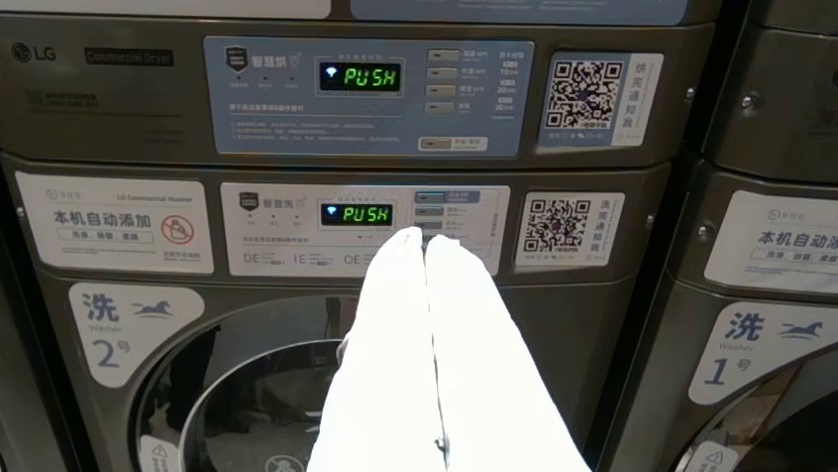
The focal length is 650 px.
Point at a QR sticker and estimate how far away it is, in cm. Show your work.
Location: (581, 87)
Edge pixels: (547, 93), (617, 96)
Size in pixels = √((617 - 547)² + (96 - 93)²) = 70 px
Actual size ≈ 6.4 cm
Distance from the camera = focal length × actual size / size in pixels = 650 × 6.4 / 70 = 59.4 cm
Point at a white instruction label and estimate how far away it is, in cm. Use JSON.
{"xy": [796, 244], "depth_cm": 65.1}
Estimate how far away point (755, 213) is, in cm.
64.0
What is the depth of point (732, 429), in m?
0.80
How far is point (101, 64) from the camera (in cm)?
56.0
